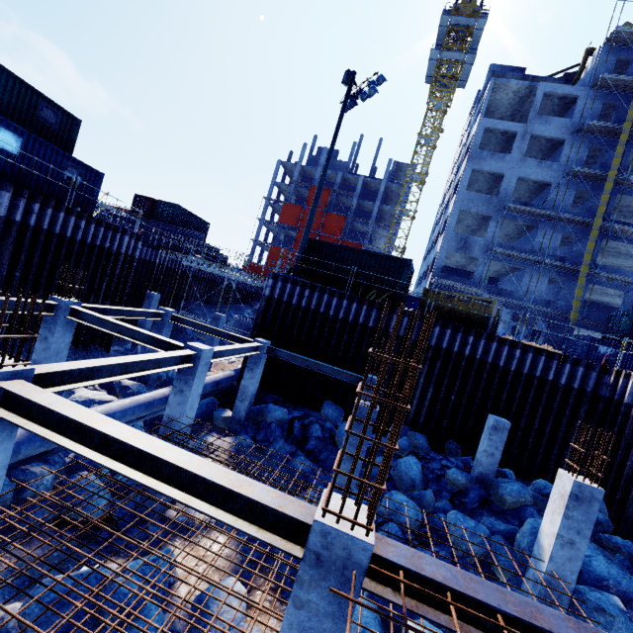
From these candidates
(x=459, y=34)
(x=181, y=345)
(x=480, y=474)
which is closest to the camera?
(x=181, y=345)

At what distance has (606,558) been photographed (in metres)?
8.72

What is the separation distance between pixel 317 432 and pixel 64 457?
8806mm

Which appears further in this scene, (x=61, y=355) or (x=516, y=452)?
(x=516, y=452)

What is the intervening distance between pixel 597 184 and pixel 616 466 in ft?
88.1

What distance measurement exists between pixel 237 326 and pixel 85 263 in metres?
12.1

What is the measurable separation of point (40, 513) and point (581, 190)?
39.5m

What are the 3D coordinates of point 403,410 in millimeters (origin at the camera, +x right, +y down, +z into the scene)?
(826, 902, 3021)

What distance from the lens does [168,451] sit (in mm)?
3729

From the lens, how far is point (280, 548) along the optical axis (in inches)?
128

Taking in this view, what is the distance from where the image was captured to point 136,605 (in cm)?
564

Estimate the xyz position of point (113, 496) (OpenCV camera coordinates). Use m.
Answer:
(-5.95, 5.26, 9.27)

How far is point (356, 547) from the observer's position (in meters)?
2.98

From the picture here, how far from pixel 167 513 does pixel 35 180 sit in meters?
15.5

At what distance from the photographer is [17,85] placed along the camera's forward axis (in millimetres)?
14781

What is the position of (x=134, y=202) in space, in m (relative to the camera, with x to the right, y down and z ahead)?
(-19.57, -12.25, 33.94)

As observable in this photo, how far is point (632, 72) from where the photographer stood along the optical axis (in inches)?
1078

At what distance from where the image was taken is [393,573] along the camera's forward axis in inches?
124

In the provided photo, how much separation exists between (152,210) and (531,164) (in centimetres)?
3736

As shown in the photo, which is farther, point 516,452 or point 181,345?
point 516,452

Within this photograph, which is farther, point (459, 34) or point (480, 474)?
point (459, 34)

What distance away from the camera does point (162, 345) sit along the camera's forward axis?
9414 millimetres

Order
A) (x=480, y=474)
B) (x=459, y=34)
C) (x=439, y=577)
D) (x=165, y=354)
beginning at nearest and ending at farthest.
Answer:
1. (x=439, y=577)
2. (x=165, y=354)
3. (x=480, y=474)
4. (x=459, y=34)
